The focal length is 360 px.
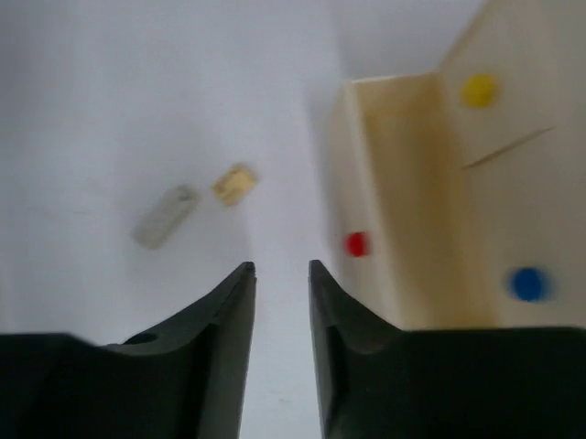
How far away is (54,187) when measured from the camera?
306 mm

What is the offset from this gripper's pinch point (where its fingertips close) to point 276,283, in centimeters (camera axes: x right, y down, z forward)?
(-1.0, 3.2, 15.5)

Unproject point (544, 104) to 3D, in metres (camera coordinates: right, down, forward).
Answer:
(0.115, -0.054, 0.165)

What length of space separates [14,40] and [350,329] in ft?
1.32

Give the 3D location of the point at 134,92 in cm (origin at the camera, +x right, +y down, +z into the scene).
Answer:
(-14.3, -11.5, 31.9)

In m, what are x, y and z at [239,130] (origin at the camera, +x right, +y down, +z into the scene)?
(-0.049, -0.081, 0.319)

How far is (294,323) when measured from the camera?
301 millimetres

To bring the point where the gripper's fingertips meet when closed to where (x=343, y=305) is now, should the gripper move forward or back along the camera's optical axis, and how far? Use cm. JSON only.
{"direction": "back", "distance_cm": 5.3}

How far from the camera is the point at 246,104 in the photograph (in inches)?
12.67

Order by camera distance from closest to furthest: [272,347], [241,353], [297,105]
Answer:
[241,353] < [272,347] < [297,105]

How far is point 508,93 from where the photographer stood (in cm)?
18.6

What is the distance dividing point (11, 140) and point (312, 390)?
33.4 cm

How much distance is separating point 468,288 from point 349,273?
0.10 m

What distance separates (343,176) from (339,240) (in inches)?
2.18

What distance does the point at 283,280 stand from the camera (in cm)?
30.5

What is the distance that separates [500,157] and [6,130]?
1.260 ft

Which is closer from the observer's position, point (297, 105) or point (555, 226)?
point (555, 226)

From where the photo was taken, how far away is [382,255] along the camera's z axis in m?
0.24

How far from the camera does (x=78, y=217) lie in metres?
0.30

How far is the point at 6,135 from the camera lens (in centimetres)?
31.0

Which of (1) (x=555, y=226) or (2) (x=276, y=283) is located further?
(2) (x=276, y=283)

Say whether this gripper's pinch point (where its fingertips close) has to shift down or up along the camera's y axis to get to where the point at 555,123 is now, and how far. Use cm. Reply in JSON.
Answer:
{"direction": "up", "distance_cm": 6.3}

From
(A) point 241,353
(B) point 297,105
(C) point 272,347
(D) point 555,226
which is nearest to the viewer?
(A) point 241,353

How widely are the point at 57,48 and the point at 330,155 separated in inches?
10.37

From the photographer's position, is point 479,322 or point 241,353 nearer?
point 241,353

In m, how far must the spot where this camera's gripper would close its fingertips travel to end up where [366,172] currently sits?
0.12

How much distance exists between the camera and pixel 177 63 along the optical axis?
324 mm
